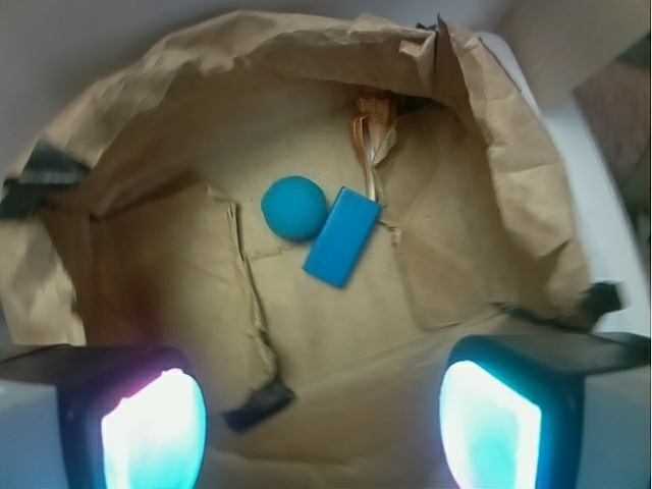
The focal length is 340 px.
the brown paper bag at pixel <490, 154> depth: 0.14 m.
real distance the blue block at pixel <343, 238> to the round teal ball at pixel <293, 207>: 0.04 m.
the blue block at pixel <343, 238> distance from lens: 0.22 m.
